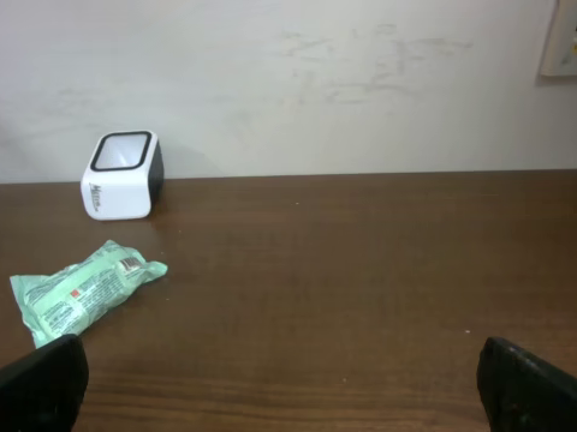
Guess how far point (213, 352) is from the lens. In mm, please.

322 millimeters.

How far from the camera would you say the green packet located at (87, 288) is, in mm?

315 millimeters.

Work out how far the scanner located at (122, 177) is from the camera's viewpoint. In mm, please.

503 millimeters.

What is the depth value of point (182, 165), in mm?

640 millimeters.

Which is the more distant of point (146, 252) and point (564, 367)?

Point (146, 252).

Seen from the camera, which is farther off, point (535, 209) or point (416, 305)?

Point (535, 209).

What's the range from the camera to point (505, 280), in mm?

388 millimeters.

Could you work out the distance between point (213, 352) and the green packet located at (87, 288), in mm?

116 millimeters.

